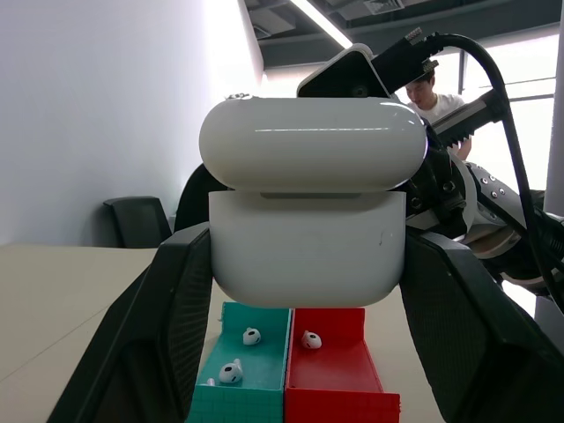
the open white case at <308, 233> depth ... 85 millimeters
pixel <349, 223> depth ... 85 millimeters
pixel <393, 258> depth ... 85 millimeters
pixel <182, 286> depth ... 67 millimeters
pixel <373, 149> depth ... 73 millimeters
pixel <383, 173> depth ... 75 millimeters
